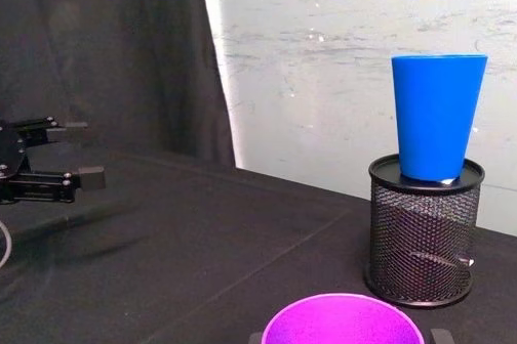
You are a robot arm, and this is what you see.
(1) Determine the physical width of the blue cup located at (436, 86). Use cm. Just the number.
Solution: 5.0
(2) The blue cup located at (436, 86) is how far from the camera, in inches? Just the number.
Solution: 10.0
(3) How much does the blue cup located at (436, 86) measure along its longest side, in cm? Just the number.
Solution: 8.5
